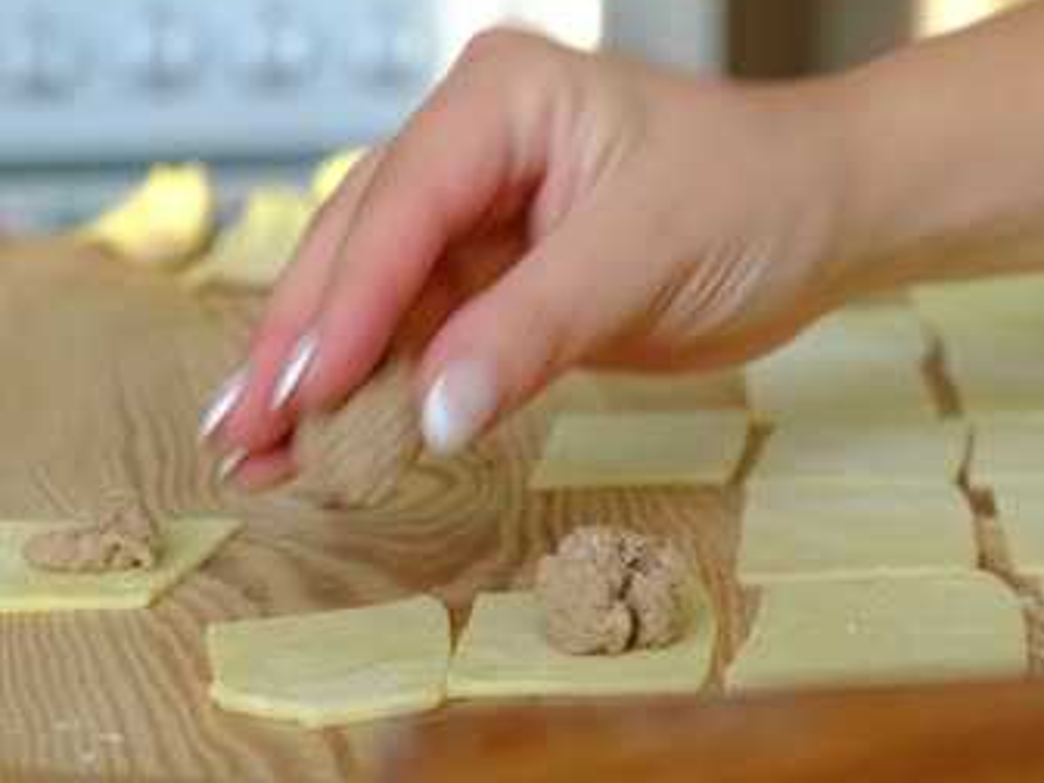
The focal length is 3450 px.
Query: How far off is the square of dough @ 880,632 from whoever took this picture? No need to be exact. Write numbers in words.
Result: seventy-four centimetres
